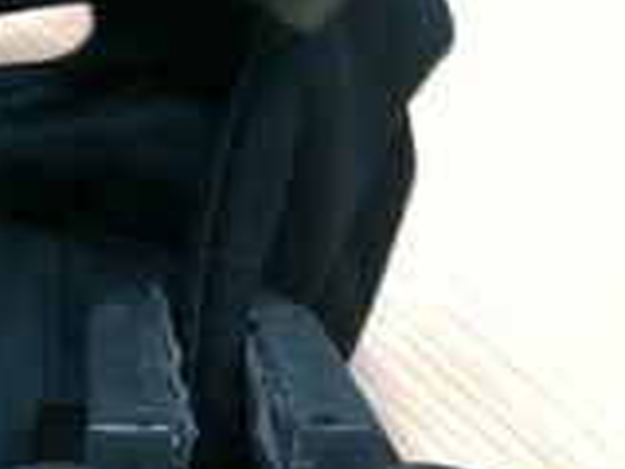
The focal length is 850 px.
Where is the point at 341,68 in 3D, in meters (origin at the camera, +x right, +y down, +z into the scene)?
(0.003, -0.021, 0.114)

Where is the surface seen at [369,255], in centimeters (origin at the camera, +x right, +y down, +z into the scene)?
(0.9, 0.4, 15.5)

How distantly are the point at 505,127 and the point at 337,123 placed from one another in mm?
166

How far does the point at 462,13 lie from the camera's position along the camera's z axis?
1.041ft

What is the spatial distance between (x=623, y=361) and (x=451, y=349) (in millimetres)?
41

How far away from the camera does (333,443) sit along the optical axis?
77mm

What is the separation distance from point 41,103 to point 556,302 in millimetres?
136

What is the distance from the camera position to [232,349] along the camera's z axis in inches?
3.64

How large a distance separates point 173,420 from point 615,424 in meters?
0.15

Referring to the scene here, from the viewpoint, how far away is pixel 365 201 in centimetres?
14.0

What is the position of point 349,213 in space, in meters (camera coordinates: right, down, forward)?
(0.005, -0.003, 0.134)

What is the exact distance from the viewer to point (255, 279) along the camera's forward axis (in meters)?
0.10

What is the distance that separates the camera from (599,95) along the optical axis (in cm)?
29.6

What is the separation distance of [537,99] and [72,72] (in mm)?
151

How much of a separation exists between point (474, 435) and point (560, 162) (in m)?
0.10

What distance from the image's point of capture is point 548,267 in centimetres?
23.4

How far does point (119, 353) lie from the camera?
8.8 centimetres

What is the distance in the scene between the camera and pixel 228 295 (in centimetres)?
9.3
